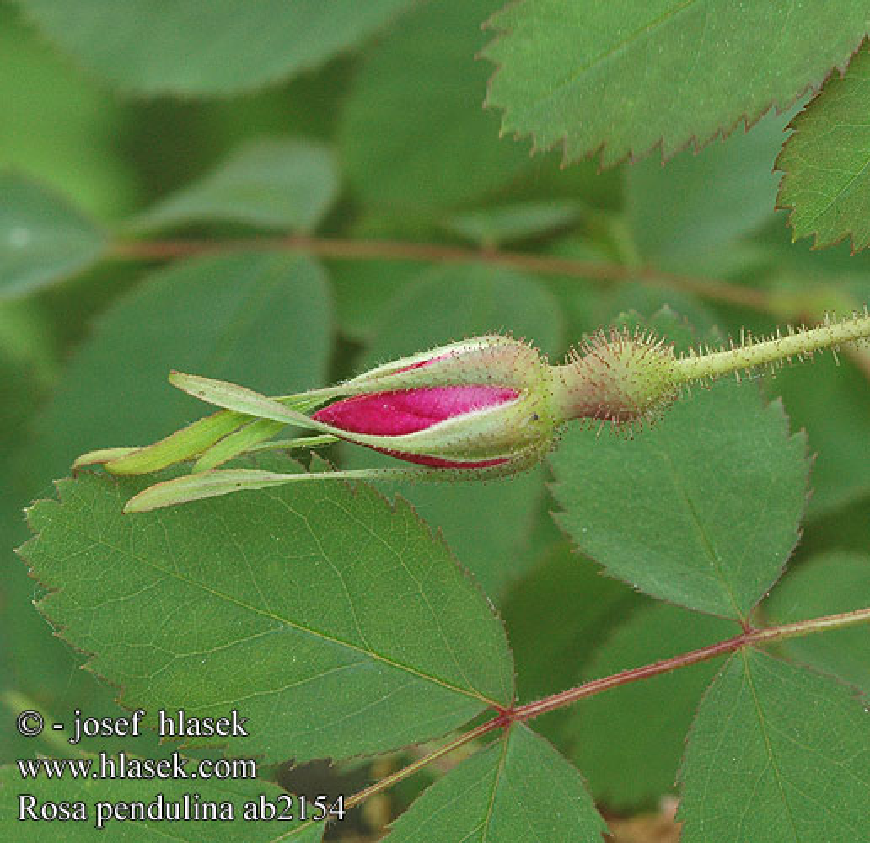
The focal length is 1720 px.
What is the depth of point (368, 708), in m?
0.123
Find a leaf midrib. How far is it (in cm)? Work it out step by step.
Pixel: (282, 619)
Edge pixels: (63, 528), (498, 703)
Span in the image = √((498 − 63)² + (703 − 528)²) = 469 px
Physical span ≈ 3.3 cm
Distance from the camera = focal length × physical span / span in the image = 1720 × 3.3 / 469 = 12.1 cm
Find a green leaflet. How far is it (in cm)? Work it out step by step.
Pixel: (275, 612)
Edge pixels: (22, 552), (511, 670)
Span in the image = √((511 − 22)² + (670 − 552)²) = 503 px
Physical span ≈ 3.6 cm
Distance from the camera = focal length × physical span / span in the image = 1720 × 3.6 / 503 = 12.3 cm
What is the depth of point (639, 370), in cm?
11.9
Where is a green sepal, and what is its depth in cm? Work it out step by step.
Pixel: (177, 445)
Edge pixels: (76, 462), (243, 417)
Span in the image = √((243 − 76)² + (462 − 417)²) = 173 px
Physical span ≈ 1.1 cm
Distance from the camera = focal length × physical span / span in the image = 1720 × 1.1 / 173 = 10.9 cm
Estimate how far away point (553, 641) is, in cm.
17.8
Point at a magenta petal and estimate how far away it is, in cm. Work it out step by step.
Pixel: (410, 408)
Edge pixels: (317, 420), (516, 393)
Span in the image = √((516 − 317)² + (420 − 393)²) = 201 px
Physical span ≈ 1.4 cm
Distance from the camera = focal length × physical span / span in the image = 1720 × 1.4 / 201 = 12.0 cm
